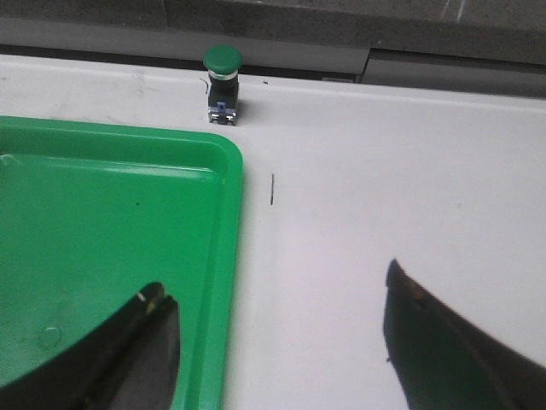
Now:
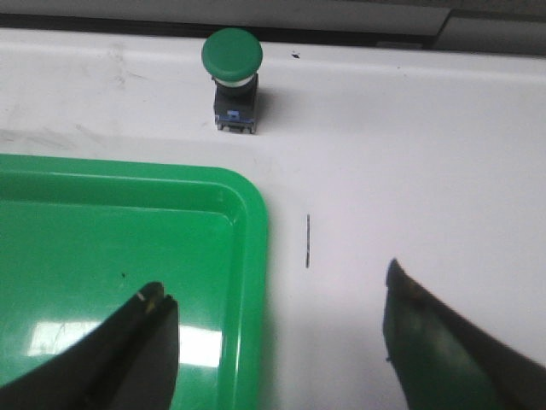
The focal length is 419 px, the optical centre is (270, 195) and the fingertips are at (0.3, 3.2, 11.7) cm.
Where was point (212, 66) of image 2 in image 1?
[208, 62]
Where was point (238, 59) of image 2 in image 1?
[226, 58]
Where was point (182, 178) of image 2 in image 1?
[182, 138]
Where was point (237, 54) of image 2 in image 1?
[225, 55]
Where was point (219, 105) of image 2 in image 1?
[212, 97]
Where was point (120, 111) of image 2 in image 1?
[139, 109]
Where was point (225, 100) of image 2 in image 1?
[216, 93]
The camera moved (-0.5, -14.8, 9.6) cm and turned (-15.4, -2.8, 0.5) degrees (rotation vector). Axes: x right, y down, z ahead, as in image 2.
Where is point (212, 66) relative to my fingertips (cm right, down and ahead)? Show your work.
Same point in image 1: (208, 62)
Lens distortion: small
Corrected for the turn = (208, 62) rotated by (15.4, 2.8, -0.5) degrees = (220, -75)
Parallax in y = -75 − 66 = -141 px
Pixels from centre = -75 − 195 = -270 px
Depth = (focal length × move down − pixels from centre × move ahead) ÷ parallax = (419 × (-14.8) − (-270) × 9.6) ÷ (-141) = (-6201.2 − (-2592)) ÷ (-141) = -3609.2 ÷ (-141) = 25.6 cm
Right of the camera = (x − centre x) × depth ÷ focal length = (212 − 270) × 25.6 ÷ 419 = -3.5 cm
Down from the camera = (y − centre y) × depth ÷ focal length = (66 − 195) × 25.6 ÷ 419 = -7.9 cm
Offset = (right, down, depth) − fingertips = (-3.5, -7.9, 25.6) − (0.3, 3.2, 11.7) = (-3.8, -11.1, 13.9) cm
Between the fingers? no
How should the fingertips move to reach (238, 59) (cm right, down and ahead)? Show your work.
Same point in image 1: (226, 58)
Lens distortion: small
Corrected for the turn = (226, 58) rotated by (15.4, 2.8, -0.5) degrees = (240, -81)
Parallax in y = -81 − 59 = -140 px
Pixels from centre = -81 − 195 = -276 px
Depth = (focal length × move down − pixels from centre × move ahead) ÷ parallax = (419 × (-14.8) − (-276) × 9.6) ÷ (-140) = (-6201.2 − (-2649.6)) ÷ (-140) = -3551.6 ÷ (-140) = 25.4 cm
Right of the camera = (x − centre x) × depth ÷ focal length = (238 − 270) × 25.4 ÷ 419 = -1.9 cm
Down from the camera = (y − centre y) × depth ÷ focal length = (59 − 195) × 25.4 ÷ 419 = -8.2 cm
Offset = (right, down, depth) − fingertips = (-1.9, -8.2, 25.4) − (0.3, 3.2, 11.7) = (-2.2, -11.4, 13.7) cm
Between the fingers? no
